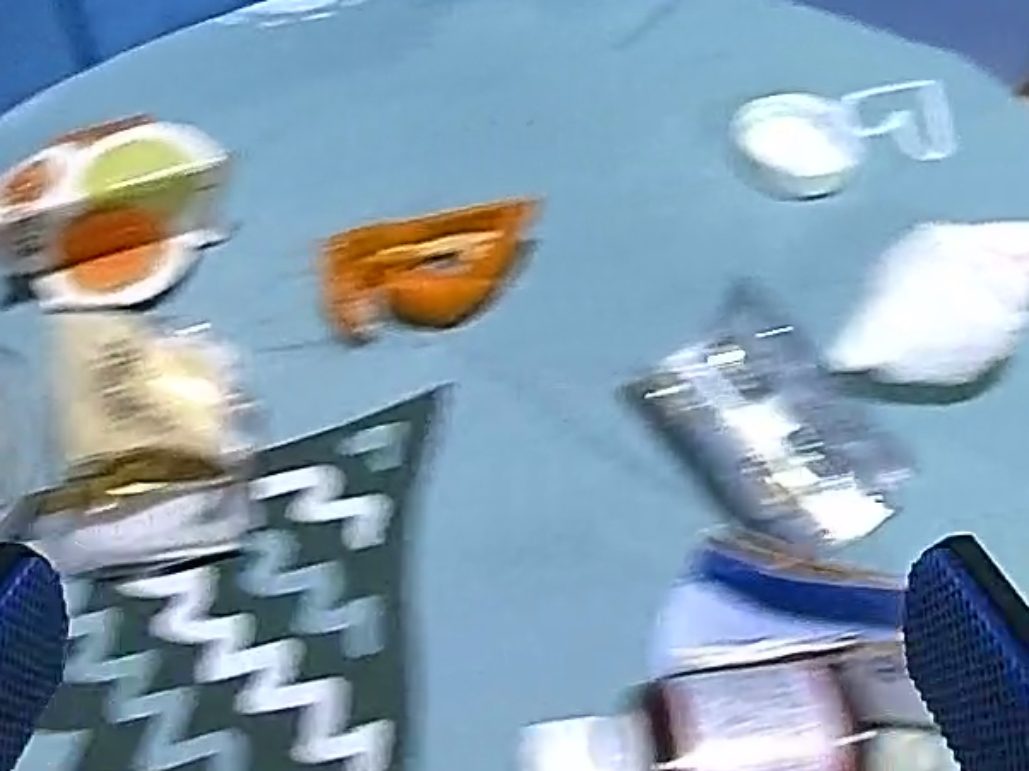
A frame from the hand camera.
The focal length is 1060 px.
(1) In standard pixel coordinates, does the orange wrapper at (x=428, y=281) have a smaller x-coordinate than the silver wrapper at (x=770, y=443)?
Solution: yes
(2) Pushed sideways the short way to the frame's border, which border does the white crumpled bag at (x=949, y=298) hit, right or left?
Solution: right
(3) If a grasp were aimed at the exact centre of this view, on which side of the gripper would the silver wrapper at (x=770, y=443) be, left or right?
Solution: right
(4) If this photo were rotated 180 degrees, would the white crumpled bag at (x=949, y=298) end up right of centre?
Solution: no
